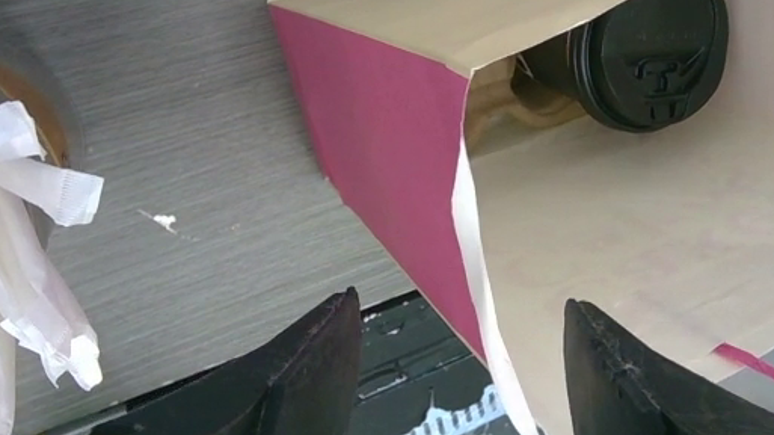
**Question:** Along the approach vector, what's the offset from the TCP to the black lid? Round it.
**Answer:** 0.20 meters

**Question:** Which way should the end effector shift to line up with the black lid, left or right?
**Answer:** right

